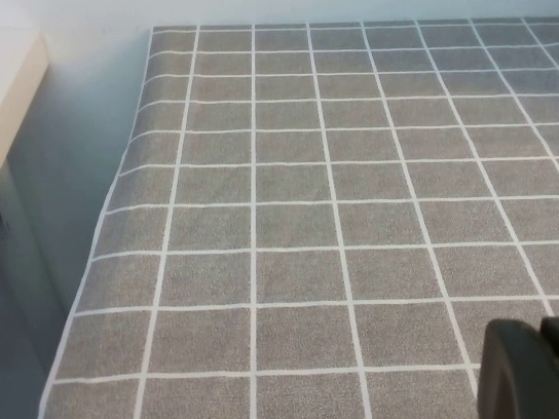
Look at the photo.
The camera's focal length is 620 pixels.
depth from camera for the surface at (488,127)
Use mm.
459 mm
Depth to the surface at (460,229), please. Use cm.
37.6 cm
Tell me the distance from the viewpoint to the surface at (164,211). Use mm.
404 mm
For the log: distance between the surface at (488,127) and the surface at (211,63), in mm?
251 mm
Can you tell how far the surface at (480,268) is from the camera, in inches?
13.8 in
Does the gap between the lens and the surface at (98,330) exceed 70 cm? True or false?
false
